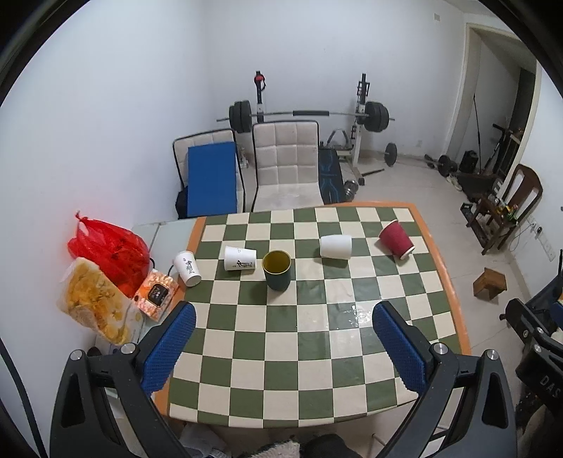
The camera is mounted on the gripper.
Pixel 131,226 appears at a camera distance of 75 centimetres.
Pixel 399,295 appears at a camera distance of 53 centimetres.
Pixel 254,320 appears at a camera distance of 51 centimetres.
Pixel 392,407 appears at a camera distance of 34 centimetres.
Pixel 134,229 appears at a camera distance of 75 centimetres.
